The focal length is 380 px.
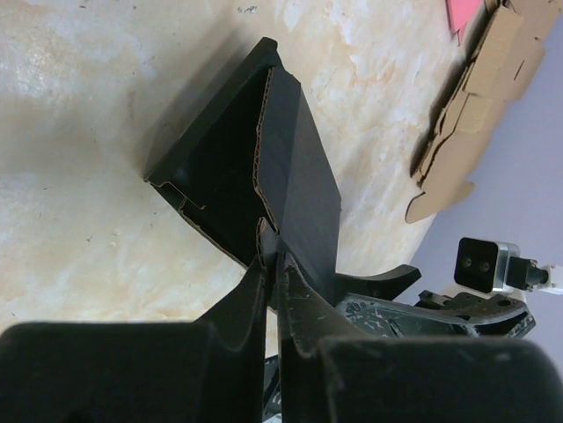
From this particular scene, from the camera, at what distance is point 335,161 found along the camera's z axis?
0.301m

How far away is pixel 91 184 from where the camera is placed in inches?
5.95

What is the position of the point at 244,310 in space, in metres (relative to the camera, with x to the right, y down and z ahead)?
(-0.009, 0.023, 0.089)

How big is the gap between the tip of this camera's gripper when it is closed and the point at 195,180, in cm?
5.5

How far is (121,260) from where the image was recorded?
180 millimetres

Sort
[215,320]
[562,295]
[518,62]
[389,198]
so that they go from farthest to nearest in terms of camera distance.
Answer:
1. [562,295]
2. [518,62]
3. [389,198]
4. [215,320]

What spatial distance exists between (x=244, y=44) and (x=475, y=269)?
0.829 feet

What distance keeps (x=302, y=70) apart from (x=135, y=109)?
10.6 cm

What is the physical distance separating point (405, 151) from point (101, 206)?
0.332 meters

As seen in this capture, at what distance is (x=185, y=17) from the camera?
15.0cm

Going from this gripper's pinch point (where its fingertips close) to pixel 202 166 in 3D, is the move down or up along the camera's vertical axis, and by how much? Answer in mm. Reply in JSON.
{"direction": "up", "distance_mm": 40}

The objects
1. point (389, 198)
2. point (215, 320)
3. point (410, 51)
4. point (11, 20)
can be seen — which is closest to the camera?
point (215, 320)

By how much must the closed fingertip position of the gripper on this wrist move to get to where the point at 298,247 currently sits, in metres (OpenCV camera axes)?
(0.011, -0.004, 0.019)

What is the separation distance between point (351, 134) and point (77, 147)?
210 millimetres

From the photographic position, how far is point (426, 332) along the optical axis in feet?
0.731

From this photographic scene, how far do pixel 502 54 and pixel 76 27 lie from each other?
0.464 m

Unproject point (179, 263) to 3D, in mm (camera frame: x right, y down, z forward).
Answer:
(-58, 30, 213)

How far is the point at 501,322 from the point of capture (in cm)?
23.4

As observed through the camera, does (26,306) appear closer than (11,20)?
No

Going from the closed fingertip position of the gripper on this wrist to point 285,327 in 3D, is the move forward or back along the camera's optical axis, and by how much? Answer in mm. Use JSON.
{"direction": "back", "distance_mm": 68}

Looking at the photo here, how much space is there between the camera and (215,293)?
0.255 metres

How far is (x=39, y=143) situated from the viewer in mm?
129

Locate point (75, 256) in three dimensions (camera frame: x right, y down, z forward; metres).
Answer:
(-0.088, 0.019, 0.160)

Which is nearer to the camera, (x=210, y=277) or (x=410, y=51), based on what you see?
(x=210, y=277)

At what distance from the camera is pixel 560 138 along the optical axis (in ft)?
2.095

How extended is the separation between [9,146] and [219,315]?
96 millimetres

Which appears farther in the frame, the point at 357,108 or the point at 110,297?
the point at 357,108
